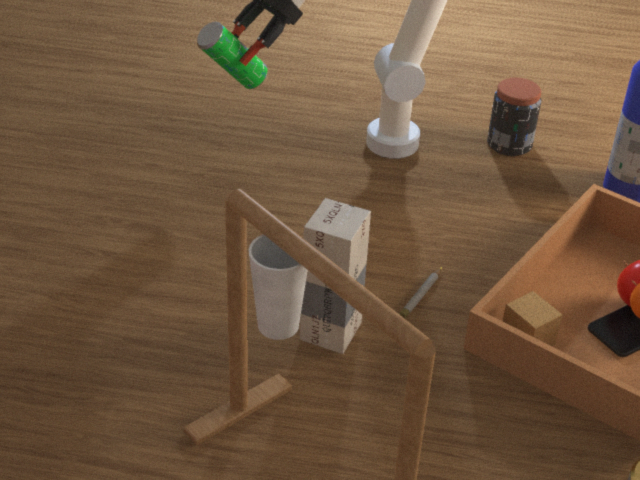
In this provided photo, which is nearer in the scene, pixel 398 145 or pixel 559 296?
pixel 559 296

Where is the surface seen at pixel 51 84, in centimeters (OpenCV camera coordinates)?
(-52.7, -30.5, 207.7)

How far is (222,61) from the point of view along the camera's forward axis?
1.748m

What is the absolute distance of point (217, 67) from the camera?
2152 mm

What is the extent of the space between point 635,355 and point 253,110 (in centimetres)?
86.9

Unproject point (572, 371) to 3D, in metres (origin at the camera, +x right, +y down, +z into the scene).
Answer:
(0.343, 0.179, 1.437)

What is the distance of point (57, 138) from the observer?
6.338 ft

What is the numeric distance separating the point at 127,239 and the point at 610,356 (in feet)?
2.541

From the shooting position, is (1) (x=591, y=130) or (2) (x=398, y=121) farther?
(1) (x=591, y=130)

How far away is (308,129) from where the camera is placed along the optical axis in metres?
1.986

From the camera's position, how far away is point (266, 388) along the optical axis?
1.457 meters

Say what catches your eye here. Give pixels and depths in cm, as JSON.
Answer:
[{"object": "box", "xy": [349, 252], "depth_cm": 141.0}, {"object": "cup", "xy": [276, 288], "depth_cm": 114.9}]

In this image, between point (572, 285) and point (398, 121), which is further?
point (398, 121)

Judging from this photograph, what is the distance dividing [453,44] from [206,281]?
91.3 cm

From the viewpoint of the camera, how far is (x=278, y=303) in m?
1.165

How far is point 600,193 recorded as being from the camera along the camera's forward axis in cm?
174.3

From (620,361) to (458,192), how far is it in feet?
1.477

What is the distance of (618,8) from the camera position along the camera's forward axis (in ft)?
7.961
